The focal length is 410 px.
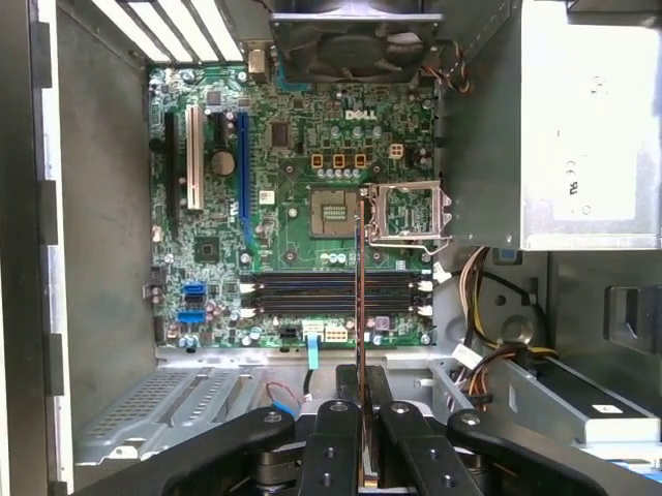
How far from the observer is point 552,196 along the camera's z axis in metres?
0.213

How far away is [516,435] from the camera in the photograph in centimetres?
10.0

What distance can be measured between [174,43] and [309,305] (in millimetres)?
232

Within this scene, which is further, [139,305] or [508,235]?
[139,305]

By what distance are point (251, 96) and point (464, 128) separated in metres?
0.178

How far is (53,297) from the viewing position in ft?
0.665

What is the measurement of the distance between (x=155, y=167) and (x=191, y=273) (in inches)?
3.77

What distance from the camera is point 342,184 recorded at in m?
0.351

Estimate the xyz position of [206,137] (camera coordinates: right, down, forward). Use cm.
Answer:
(-10.7, -9.7, 34.7)

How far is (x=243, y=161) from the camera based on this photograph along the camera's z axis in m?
0.343

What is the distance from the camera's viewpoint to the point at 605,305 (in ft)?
0.725

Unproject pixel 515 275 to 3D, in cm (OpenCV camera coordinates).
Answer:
(16.7, 2.1, 36.9)

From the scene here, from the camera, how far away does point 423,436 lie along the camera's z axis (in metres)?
0.098

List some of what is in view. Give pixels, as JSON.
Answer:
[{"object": "ram", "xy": [358, 301]}]

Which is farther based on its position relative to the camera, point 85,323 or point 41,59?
point 85,323

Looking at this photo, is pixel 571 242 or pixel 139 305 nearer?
pixel 571 242

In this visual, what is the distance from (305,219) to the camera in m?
0.353

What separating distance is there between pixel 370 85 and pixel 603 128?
0.191 metres
